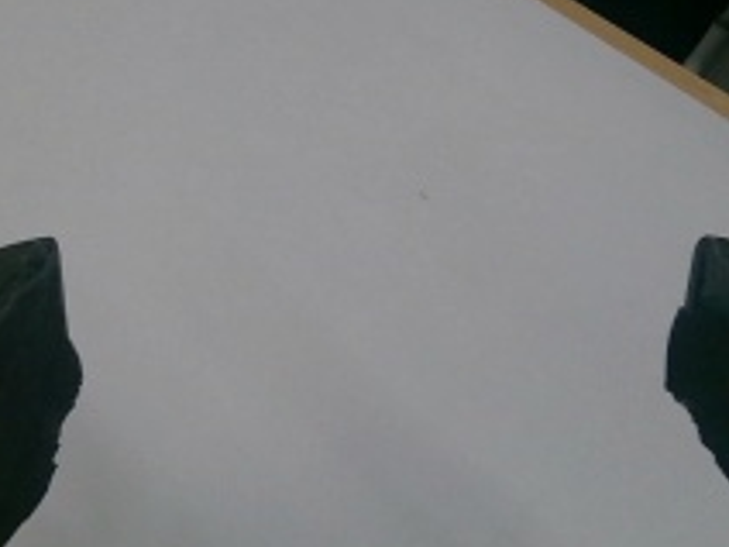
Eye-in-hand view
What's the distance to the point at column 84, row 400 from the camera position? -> 16.5 centimeters.
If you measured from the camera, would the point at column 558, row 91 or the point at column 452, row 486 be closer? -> The point at column 452, row 486.
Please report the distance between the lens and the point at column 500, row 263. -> 25.3 centimeters.
